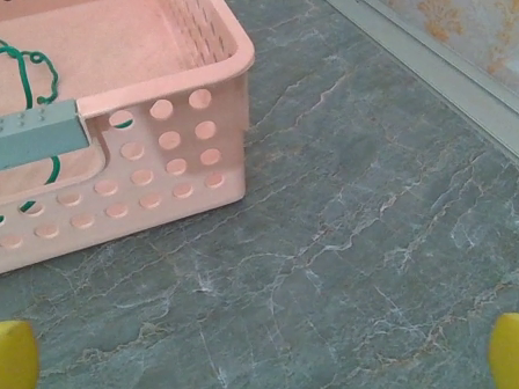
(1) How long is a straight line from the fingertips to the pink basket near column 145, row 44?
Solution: 28.4 centimeters
